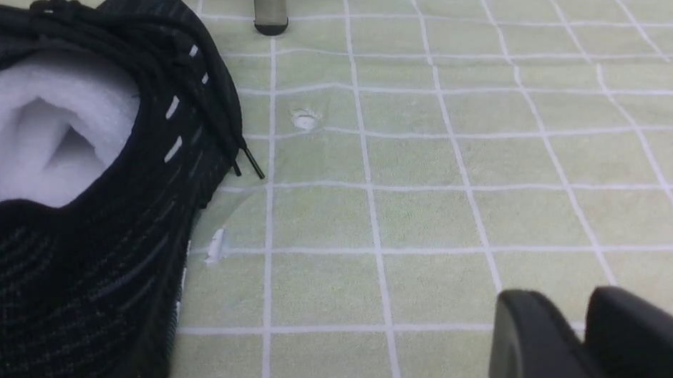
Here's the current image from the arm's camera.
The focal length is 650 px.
How far does point <375, 0> lie from the point of view of this shot? 48.1 cm.
Report the point-to-point distance between point <217, 169> and point <394, 235>. 9.5 cm.
Depth to point <394, 235>, please. 31.7 cm.
From the camera's point of view, is point <588, 186> more than 50 cm away? No.
